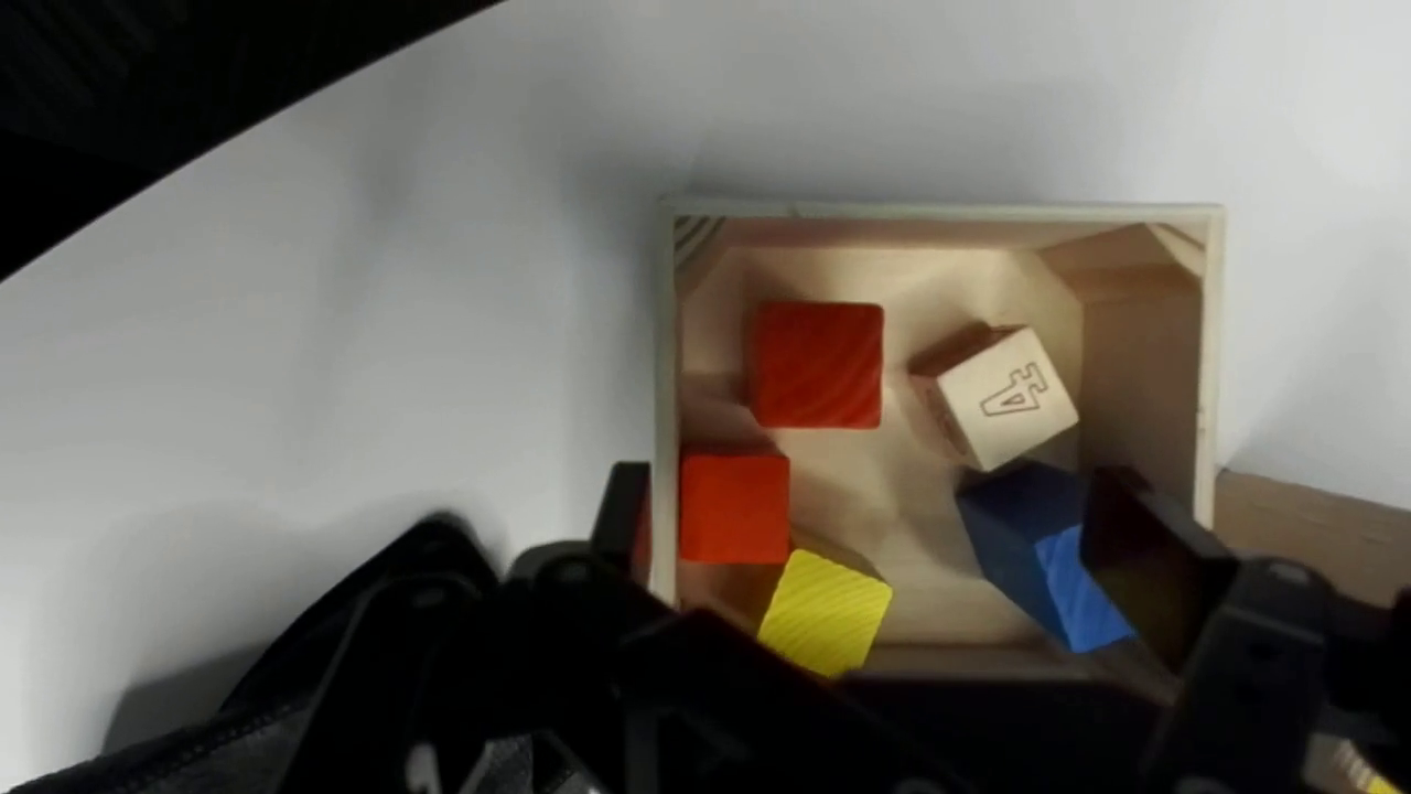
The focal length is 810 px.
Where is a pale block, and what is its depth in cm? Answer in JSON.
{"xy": [987, 382], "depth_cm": 22.1}
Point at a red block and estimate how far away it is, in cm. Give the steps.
Position in the image: (816, 340)
Edges: (749, 365), (881, 365)
Size in pixels = 881 − 749 = 132 px
Physical size ≈ 3.4 cm
Distance = focal length × physical size / size in pixels = 810 × 3.4 / 132 = 20.9 cm
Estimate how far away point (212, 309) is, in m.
0.246
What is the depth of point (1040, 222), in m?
0.192
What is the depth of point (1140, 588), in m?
0.138
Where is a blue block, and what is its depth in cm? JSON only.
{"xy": [1021, 511], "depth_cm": 22.1}
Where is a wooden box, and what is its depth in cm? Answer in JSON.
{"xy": [1095, 274], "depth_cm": 22.9}
